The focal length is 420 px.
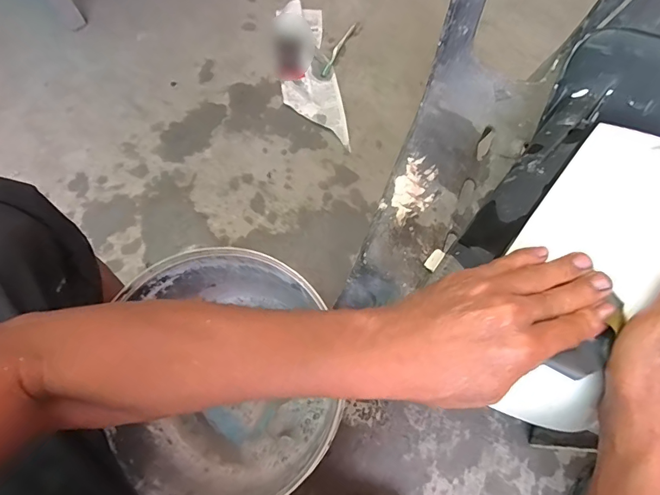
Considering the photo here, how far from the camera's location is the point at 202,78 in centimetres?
99.8

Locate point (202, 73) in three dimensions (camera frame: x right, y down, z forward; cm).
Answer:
(-30.2, -41.3, 100.3)

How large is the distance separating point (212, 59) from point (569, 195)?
0.916 meters

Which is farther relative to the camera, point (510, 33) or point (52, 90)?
point (510, 33)

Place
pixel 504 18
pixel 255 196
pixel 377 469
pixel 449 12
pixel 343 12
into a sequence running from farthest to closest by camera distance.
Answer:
pixel 504 18
pixel 343 12
pixel 255 196
pixel 377 469
pixel 449 12

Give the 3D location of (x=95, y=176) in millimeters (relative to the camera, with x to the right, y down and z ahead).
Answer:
(-509, -155, 918)

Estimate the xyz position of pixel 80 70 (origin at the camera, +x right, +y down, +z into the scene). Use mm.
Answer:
(-570, -404, 964)

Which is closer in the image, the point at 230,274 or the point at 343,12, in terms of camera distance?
the point at 230,274

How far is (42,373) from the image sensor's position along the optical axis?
23.2cm

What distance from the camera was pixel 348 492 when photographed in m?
0.727

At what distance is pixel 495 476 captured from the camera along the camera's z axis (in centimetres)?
73.3

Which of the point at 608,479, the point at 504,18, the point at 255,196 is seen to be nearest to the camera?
the point at 608,479

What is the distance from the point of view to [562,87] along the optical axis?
430mm

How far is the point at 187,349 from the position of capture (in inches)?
10.15

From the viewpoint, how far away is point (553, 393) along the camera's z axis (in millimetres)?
314

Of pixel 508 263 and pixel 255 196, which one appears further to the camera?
pixel 255 196

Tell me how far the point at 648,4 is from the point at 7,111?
3.830 feet

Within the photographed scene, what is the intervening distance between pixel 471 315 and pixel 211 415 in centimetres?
51.8

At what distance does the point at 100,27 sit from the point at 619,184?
3.846 ft

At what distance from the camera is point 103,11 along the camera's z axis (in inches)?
41.89

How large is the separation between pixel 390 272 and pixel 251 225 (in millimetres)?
513

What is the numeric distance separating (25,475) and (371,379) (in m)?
0.360

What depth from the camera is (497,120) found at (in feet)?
1.669
